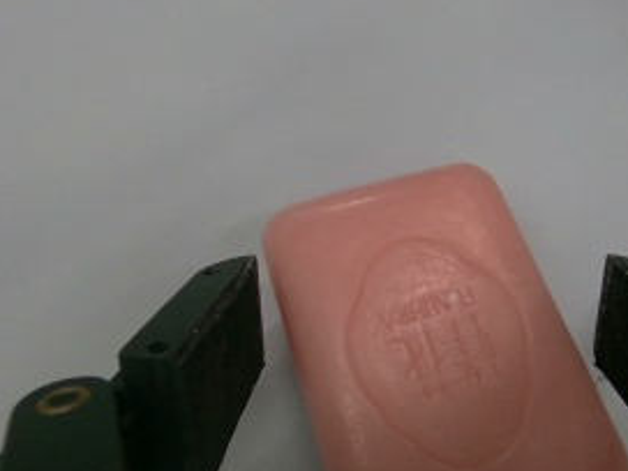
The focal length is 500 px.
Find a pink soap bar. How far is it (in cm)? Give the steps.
Position in the image: (467, 435)
Edge pixels: (309, 405), (570, 335)
Apparent span = sqrt((570 - 309)^2 + (405 - 335)^2) = 270 px
True span ≈ 5.0 cm
Depth = focal length * true span / apparent span = 500 * 5.0 / 270 = 9.3 cm
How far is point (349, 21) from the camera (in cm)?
16.0
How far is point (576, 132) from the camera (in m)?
0.146
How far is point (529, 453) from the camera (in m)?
0.085
